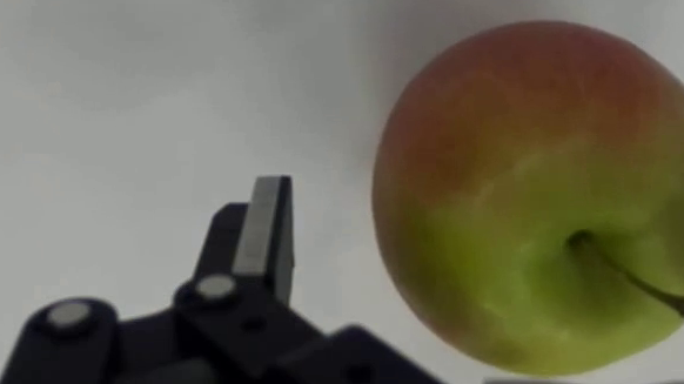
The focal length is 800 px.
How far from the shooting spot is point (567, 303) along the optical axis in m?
0.137

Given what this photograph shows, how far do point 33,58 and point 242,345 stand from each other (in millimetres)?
98

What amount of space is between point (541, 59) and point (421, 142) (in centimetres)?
2.5

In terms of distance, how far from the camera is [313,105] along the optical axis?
0.600ft

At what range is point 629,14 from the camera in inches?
7.13

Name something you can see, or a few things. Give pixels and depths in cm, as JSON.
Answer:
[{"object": "apple", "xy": [550, 189], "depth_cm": 12.8}]

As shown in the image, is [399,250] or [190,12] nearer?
[399,250]

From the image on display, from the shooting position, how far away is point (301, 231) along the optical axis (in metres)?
0.197

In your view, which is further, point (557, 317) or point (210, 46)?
point (210, 46)

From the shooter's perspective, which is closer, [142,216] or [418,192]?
[418,192]

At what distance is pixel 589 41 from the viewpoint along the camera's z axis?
141 millimetres

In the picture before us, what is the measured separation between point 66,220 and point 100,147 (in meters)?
0.020

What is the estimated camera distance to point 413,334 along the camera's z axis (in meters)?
0.213

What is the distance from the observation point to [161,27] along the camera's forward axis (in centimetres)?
17.2

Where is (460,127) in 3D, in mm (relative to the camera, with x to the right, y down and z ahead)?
(20, -11, 135)

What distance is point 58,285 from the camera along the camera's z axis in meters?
0.196

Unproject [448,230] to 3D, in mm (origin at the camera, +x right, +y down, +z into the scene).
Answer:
(18, 6, 134)
